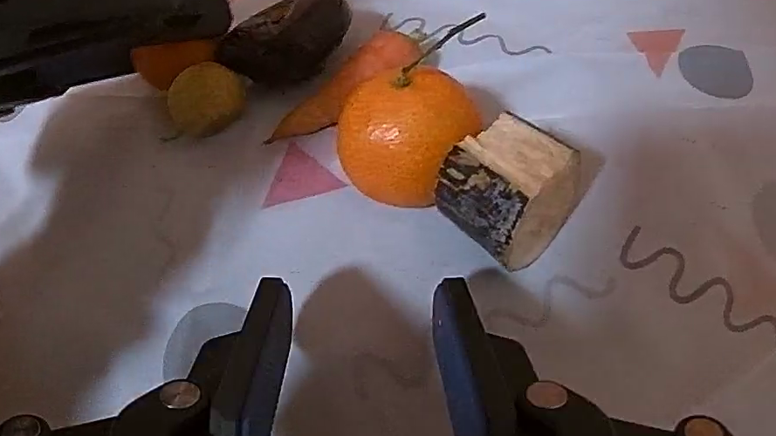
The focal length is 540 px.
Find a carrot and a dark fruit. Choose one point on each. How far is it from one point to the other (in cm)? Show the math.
Carrot: pixel (389, 50), depth ≈ 17.3 cm
Dark fruit: pixel (283, 42), depth ≈ 17.5 cm
Offset across the image ≈ 3.5 cm
Depth offset = 17.5 - 17.3 = 0.2 cm
Total distance = sqrt(offset across the image^2 + depth offset^2) = sqrt(3.5^2 + 0.2^2) = 3.5 cm
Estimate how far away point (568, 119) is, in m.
0.16
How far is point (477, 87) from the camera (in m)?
0.17
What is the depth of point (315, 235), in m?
0.15
